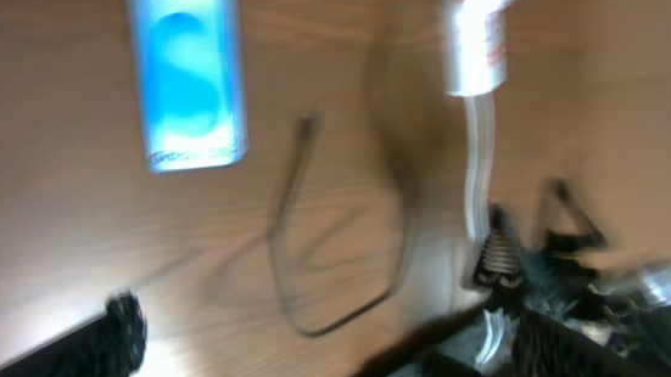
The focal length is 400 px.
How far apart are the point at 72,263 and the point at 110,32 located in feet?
0.588

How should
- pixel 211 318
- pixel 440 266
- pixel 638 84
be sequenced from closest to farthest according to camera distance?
pixel 211 318
pixel 440 266
pixel 638 84

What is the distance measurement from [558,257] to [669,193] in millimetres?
536

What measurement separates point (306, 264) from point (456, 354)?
274 mm

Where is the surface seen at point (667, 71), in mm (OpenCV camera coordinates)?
(587, -208, 706)

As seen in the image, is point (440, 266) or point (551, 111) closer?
point (440, 266)

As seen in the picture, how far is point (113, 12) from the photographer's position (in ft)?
0.986

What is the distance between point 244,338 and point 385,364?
0.207 metres

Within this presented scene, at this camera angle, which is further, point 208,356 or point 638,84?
point 638,84

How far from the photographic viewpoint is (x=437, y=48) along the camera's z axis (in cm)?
52.6

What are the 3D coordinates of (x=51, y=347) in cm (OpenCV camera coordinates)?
(-5.1, 2.9, 6.9)

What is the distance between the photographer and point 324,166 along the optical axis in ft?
1.401

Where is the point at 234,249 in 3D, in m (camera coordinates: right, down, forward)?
(-0.095, 0.058, 0.370)

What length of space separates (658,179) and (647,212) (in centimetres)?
6.7

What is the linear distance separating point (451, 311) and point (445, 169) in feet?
0.683

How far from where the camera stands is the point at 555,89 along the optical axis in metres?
0.728

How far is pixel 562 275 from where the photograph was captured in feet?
1.178

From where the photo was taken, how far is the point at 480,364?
572 mm

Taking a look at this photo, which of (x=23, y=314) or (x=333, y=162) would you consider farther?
(x=333, y=162)

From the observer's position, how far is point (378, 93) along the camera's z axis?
46.8 centimetres

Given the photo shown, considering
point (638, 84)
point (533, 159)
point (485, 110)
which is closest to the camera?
point (485, 110)

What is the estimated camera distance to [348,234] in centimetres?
45.2

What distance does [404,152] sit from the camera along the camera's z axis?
0.500 meters
